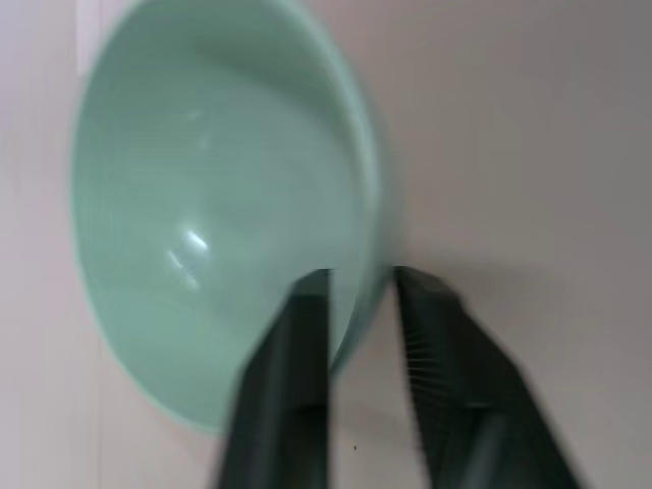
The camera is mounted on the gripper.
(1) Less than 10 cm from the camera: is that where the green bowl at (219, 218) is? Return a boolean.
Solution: false
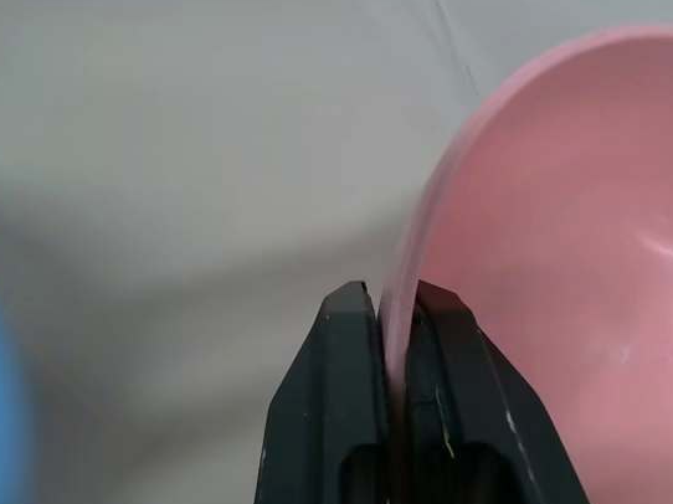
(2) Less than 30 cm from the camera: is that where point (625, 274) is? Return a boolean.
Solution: true
